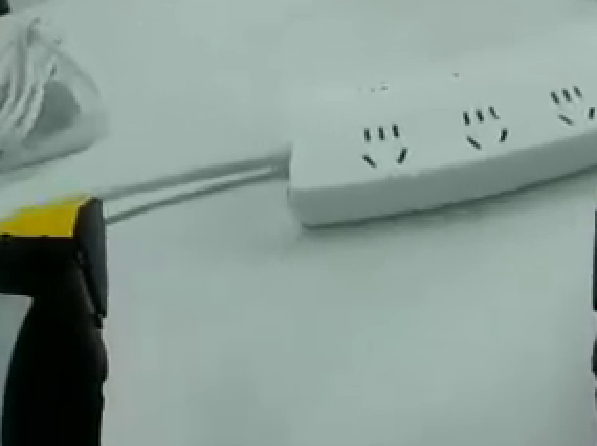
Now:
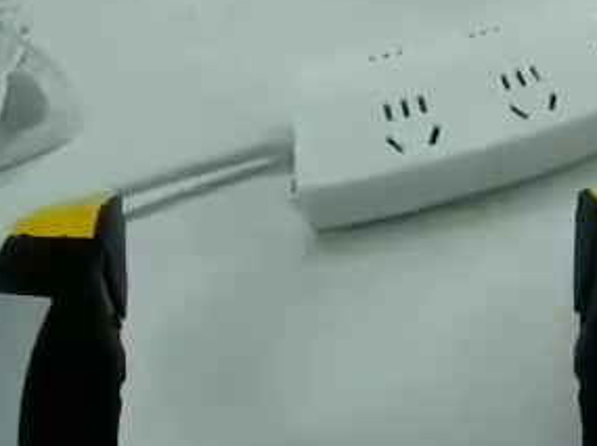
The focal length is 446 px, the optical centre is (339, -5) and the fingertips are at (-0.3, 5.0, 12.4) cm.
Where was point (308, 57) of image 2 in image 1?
[312, 87]
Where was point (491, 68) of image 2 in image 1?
[456, 105]
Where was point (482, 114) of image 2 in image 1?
[444, 142]
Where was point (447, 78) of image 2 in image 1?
[419, 111]
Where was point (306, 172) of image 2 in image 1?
[299, 180]
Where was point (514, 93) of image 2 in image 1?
[472, 127]
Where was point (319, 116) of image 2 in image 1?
[313, 135]
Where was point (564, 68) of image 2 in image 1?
[517, 109]
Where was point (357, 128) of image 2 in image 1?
[341, 146]
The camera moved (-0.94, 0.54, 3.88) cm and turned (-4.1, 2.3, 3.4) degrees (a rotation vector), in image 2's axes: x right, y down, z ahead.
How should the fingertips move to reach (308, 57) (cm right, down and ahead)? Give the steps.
In image 1: (312, 87)
Lens distortion: small
Corrected for the turn = (312, 87) rotated by (4.1, -2.3, -3.4) degrees = (299, 56)
Shift in x = 299 - 308 = -9 px, too small to triangulate
Estimated depth: about 26.7 cm
Right of the camera = (x - centre x) * depth / focal length = (308 - 339) * 26.7 / 446 = -1.9 cm
Down from the camera = (y - centre y) * depth / focal length = (57 - (-5)) * 26.7 / 446 = 3.7 cm
Offset = (right, down, depth) - fingertips = (-1.9, 3.7, 26.7) - (-0.3, 5.0, 12.4) = (-1.6, -1.3, 14.3) cm
If I closed now, would that point be between the fingertips? no
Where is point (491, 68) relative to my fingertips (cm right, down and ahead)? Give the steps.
In image 1: (456, 105)
Lens distortion: small
Corrected for the turn = (456, 105) rotated by (4.1, -2.3, -3.4) degrees = (441, 64)
Shift in x = 441 - 491 = -50 px
Pixels from centre = 441 - 339 = 102 px
Depth = (focal length * move right - pixels from centre * move ahead) / shift = (446 * (-0.94) - 102 * 3.88) / (-50) = (-419.24 - 395.76) / (-50) = -815 / (-50) = 16.3 cm
Right of the camera: about 5.8 cm
Down from the camera: about 2.8 cm
Offset = (right, down, depth) - fingertips = (5.8, 2.8, 16.3) - (-0.3, 5.0, 12.4) = (6.1, -2.2, 3.9) cm
If I closed now, would that point be between the fingertips? no
